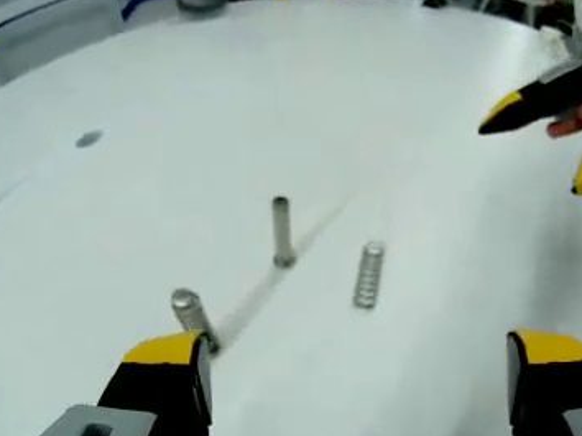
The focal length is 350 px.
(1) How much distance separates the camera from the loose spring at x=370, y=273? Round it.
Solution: 0.23 m
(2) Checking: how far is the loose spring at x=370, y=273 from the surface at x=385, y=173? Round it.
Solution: 0.13 m
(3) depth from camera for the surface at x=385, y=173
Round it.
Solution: 0.33 m
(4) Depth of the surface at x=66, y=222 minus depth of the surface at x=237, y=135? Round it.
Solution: -0.10 m
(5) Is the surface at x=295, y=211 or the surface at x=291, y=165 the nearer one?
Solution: the surface at x=295, y=211
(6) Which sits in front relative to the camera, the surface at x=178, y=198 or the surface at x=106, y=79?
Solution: the surface at x=178, y=198
